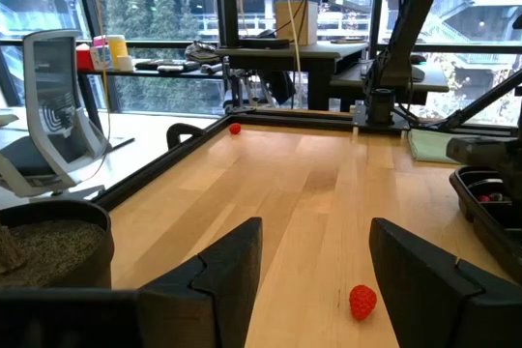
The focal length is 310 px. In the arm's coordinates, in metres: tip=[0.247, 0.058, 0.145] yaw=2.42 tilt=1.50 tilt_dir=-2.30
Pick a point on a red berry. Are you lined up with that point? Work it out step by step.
Red berry: pixel (362, 298)
Going straight down, the gripper lands: below the picture
Gap right in the picture ≈ 0.059 m
Gap up in the picture ≈ 0.121 m
Picture right, in the arm's axes = (cos(yaw), sin(yaw)) = (cos(2.42), sin(2.42)) = (-0.751, 0.661)
Picture up, in the arm's axes = (-sin(yaw), cos(yaw)) = (-0.661, -0.751)
Move = gap right · picture right + gap up · picture up = 0.059 · (-0.751, 0.661) + 0.121 · (-0.661, -0.751) = (-0.124, -0.052) m
Target = tip + move = (0.247, 0.058) + (-0.124, -0.052) = (0.123, 0.006) m
Distance to move = √((-0.124)² + (-0.052)²) = 0.134 m
Lined up (within 0.02 m)? 0.134 ≥ 0.02, so no
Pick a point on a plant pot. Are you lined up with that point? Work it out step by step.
Plant pot: pixel (88, 275)
Going straight down, the gripper lands: below the picture
Gap right in the picture ≈ -0.151 m
Gap up in the picture ≈ 0.080 m
Picture right, in the arm's axes = (cos(yaw), sin(yaw)) = (cos(2.42), sin(2.42)) = (-0.751, 0.661)
Picture up, in the arm's axes = (-sin(yaw), cos(yaw)) = (-0.661, -0.751)
Move = gap right · picture right + gap up · picture up = -0.151 · (-0.751, 0.661) + 0.080 · (-0.661, -0.751) = (0.061, -0.160) m
Target = tip + move = (0.247, 0.058) + (0.061, -0.160) = (0.308, -0.102) m
Distance to move = √(0.061² + (-0.160)²) = 0.171 m
Lined up (within 0.02 m)? 0.171 ≥ 0.02, so no
